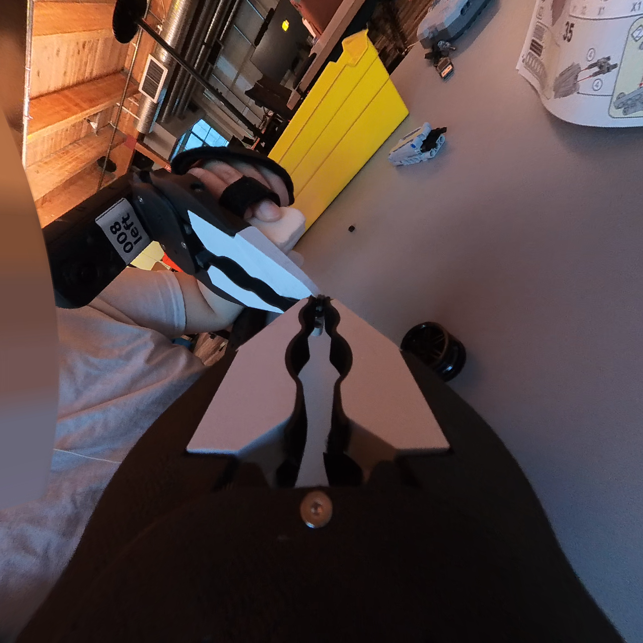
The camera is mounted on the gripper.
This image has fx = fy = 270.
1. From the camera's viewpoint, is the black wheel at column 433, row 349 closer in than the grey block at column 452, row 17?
yes
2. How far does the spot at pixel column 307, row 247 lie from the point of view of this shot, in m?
Around 0.432m.
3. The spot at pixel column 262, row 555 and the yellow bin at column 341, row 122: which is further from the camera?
Probably the yellow bin at column 341, row 122.
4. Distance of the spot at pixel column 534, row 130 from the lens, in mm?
189mm, roughly.
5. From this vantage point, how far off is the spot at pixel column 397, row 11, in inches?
Estimated at 140.8in.
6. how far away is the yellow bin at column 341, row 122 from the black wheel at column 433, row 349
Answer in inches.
About 13.8in apart.
